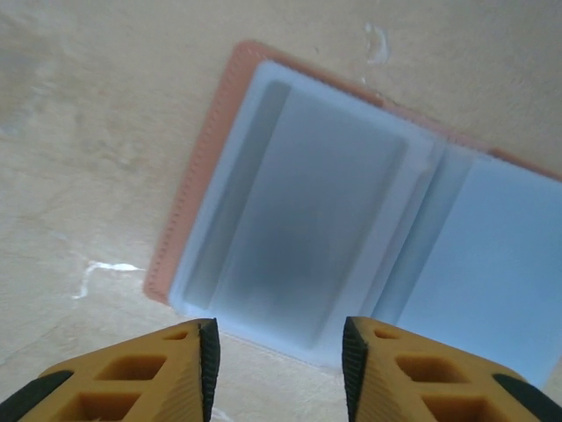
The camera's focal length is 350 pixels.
How far does the camera sit from pixel 334,201, in meters? Return JSON.

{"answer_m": 0.134}

How far is the bench at 88,132 located from the card holder at 351,237, in meters? Return JSON.

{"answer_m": 0.110}

Less than 0.057 m between the lens and the bench at 88,132? Return JSON.

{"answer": false}

Let me know the depth of the card holder at 351,237. (in meters) Return JSON.

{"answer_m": 0.136}

is the camera less than 0.1 m away from pixel 409,90
Return JSON.

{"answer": false}

Please report the distance between the lens and pixel 299,198. (in meters) Return JSON.

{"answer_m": 0.133}

What's the as-the-crow-flies distance from pixel 299,198 to pixel 334,201, in meters? Return JSON.

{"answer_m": 0.013}

